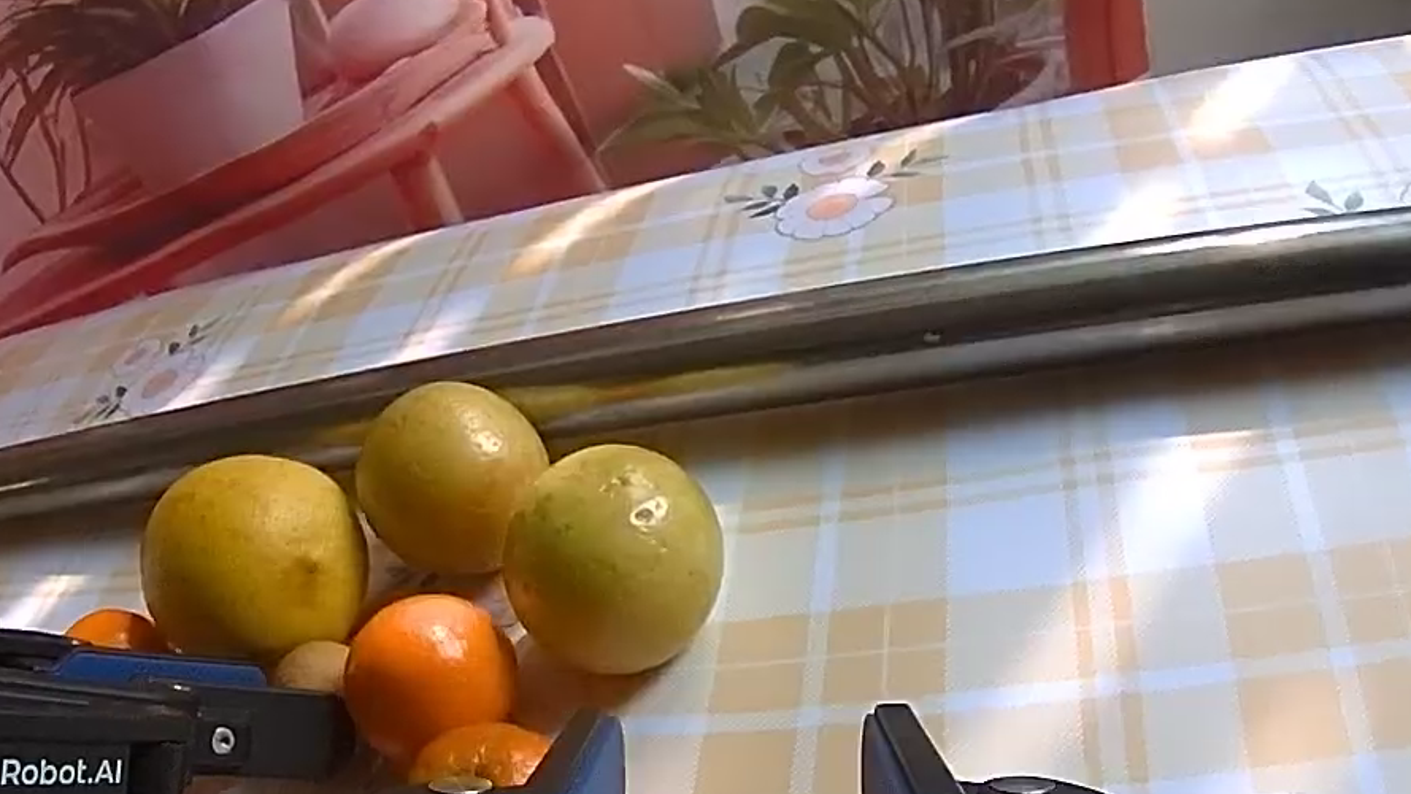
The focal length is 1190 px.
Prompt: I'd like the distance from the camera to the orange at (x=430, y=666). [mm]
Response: 233 millimetres

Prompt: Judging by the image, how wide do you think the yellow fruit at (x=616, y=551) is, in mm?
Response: 45 millimetres

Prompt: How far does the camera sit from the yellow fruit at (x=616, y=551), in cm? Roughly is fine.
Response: 23 centimetres

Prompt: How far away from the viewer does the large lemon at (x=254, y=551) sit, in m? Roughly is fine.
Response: 0.26 metres

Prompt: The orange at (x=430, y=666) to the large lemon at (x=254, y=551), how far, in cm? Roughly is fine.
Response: 6 centimetres

